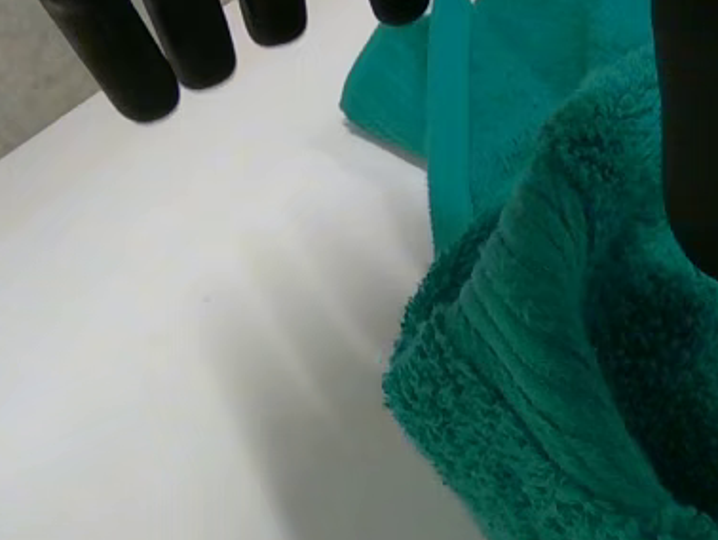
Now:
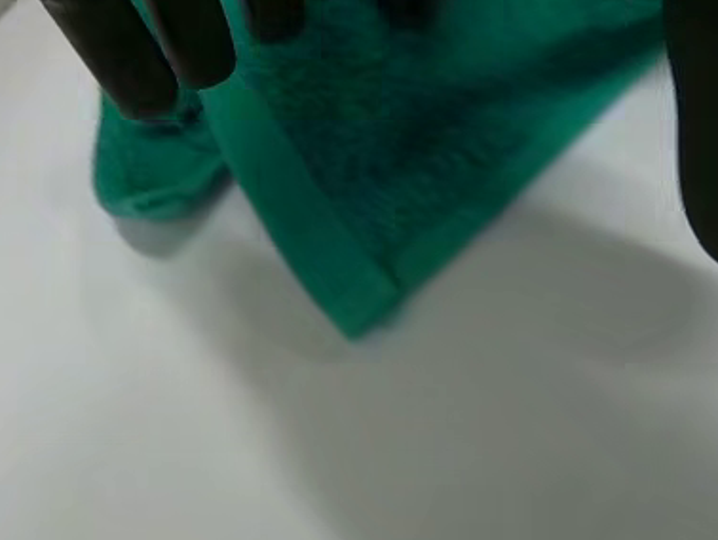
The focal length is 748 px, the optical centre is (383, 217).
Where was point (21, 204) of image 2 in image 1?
[52, 275]
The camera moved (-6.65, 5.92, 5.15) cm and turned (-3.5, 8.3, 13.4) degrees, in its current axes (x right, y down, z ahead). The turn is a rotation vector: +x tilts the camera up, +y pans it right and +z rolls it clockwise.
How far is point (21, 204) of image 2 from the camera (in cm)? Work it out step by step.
Match in image 1: (52, 275)
Lens distortion: small
Corrected for the turn = (52, 275) rotated by (3.5, -8.3, -13.4) degrees = (-64, 326)
Disparity in y = 326 - 204 = 122 px
Pixels from centre = 326 - 217 = 109 px
Depth = (focal length × move down - pixels from centre × move ahead) / disparity = (748 × 5.92 - 109 × 5.15) / 122 = (4428.16 - 561.35) / 122 = 3866.81 / 122 = 31.7 cm
